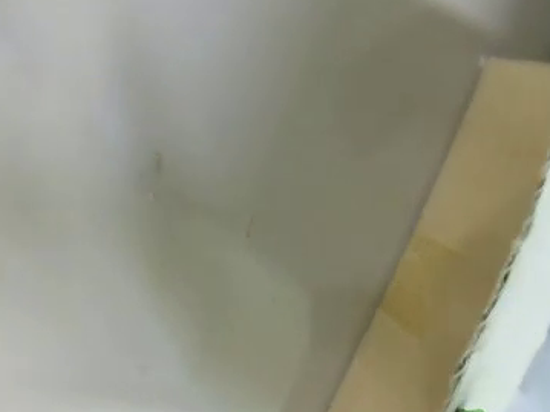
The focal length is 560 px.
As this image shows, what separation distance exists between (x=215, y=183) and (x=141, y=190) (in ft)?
0.109

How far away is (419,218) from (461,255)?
1.66 inches

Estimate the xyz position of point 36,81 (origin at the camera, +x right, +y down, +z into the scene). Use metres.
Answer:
(-0.096, -0.052, 0.208)

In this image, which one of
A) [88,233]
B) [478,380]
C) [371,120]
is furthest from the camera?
[371,120]

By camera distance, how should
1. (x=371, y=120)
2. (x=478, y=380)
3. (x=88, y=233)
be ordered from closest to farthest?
(x=478, y=380) → (x=88, y=233) → (x=371, y=120)

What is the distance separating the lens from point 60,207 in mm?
223

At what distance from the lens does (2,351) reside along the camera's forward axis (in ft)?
0.739

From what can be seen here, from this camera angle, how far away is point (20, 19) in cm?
20.0

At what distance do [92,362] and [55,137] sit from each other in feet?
0.346

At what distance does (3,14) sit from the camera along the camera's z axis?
0.197 metres

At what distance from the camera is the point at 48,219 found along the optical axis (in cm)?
22.2

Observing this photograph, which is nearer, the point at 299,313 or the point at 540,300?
the point at 540,300

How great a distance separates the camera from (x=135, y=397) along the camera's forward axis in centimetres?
25.6

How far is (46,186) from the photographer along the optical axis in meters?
0.219

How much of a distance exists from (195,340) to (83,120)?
0.383ft

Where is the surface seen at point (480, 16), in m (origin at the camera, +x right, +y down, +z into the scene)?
(0.112, -0.106, 0.281)

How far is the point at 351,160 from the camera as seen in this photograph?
0.271 m

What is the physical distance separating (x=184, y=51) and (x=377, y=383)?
7.50 inches

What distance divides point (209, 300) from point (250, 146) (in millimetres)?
75

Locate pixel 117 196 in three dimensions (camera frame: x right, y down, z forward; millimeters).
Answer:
(-67, -5, 232)

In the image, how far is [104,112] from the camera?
0.222m

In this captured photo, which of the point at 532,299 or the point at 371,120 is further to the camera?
the point at 371,120

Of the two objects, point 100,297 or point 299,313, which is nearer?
point 100,297
